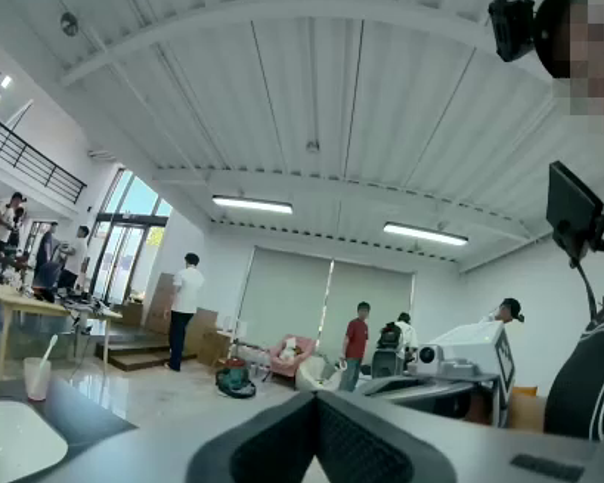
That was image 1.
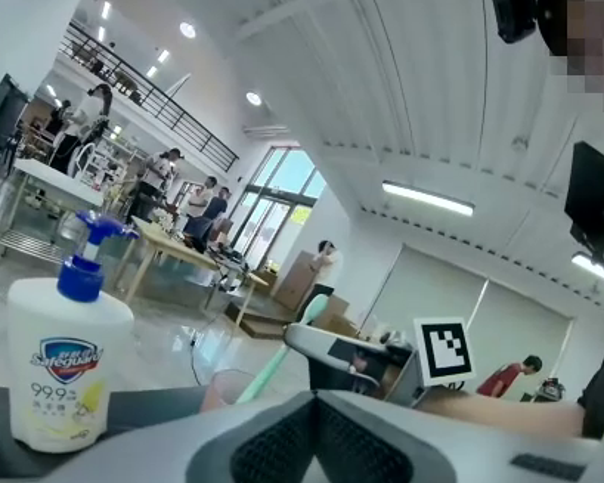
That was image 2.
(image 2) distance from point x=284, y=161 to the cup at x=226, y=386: 6.02m
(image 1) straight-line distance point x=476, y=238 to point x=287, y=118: 3.13m
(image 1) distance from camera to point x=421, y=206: 2.41m
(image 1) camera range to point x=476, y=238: 2.94m
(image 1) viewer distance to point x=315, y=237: 4.36m
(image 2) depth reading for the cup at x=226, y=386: 0.18m
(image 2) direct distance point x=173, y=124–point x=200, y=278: 5.55m
